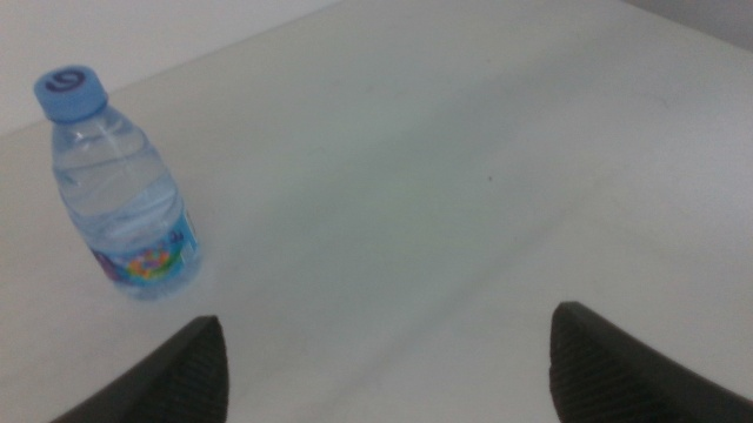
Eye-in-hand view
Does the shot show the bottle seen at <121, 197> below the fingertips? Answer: No.
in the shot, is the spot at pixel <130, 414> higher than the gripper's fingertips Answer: No.
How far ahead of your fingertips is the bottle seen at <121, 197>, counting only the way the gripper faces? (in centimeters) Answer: Close to 20.2 cm.
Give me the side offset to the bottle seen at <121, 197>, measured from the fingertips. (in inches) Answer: Maybe 6.2 in left.
